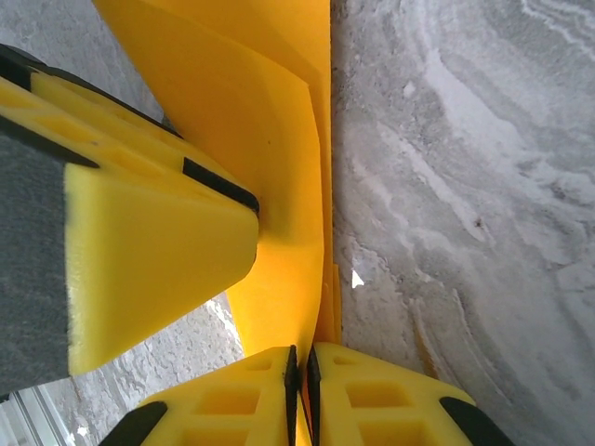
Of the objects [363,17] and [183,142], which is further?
[183,142]

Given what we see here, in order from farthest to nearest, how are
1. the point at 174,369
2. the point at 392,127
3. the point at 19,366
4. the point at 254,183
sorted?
the point at 174,369, the point at 254,183, the point at 392,127, the point at 19,366

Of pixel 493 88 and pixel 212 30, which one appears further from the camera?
pixel 212 30

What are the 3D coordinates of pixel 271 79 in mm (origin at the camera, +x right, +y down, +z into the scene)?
(-7, -37, 92)

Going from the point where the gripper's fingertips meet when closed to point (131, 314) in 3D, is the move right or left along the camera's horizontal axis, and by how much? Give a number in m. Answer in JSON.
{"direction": "left", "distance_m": 0.030}

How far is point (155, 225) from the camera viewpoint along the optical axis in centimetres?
6.0

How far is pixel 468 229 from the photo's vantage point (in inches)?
2.84

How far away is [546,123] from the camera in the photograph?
0.06 m

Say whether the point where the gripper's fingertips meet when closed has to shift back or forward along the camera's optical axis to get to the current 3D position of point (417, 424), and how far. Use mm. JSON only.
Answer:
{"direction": "back", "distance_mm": 36}

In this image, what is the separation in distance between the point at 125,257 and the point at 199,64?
0.07 metres

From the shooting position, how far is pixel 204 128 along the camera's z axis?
0.356ft

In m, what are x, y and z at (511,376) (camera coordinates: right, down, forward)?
(0.042, 0.030, 0.070)

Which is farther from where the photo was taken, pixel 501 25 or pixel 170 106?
pixel 170 106

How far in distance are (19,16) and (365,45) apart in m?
0.19

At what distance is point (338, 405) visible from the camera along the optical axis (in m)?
0.06

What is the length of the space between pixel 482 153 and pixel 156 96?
9.7cm

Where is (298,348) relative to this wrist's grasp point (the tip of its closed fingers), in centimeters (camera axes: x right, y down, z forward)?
(-0.1, -0.3, 0.2)

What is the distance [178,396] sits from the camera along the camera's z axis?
6.6cm

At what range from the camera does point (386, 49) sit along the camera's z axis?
78mm

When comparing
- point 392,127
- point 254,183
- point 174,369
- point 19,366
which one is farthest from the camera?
point 174,369

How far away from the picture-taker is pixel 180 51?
0.354 ft

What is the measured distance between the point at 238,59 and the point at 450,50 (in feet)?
0.18

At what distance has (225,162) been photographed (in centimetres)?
10.5

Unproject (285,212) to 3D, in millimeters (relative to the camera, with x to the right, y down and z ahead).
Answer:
(-3, -3, 94)

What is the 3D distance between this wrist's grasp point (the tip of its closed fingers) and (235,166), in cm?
5.6

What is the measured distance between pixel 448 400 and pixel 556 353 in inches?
0.89
